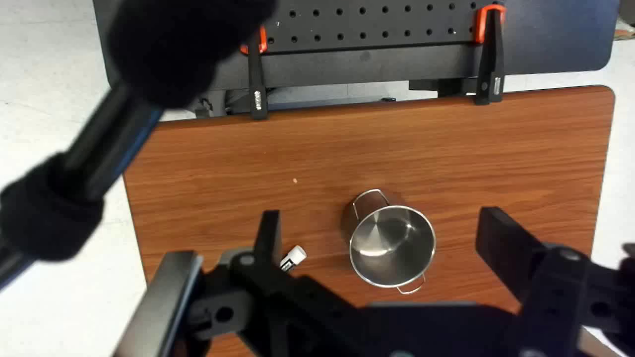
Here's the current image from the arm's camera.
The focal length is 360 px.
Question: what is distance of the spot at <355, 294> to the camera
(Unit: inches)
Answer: 18.5in.

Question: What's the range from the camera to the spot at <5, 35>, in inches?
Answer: 37.8in.

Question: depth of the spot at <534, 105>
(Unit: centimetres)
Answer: 43.5cm.

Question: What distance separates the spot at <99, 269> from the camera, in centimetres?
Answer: 116.8cm.

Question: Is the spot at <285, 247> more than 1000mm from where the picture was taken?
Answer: No.

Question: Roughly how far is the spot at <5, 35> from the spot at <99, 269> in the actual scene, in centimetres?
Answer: 71.1cm.

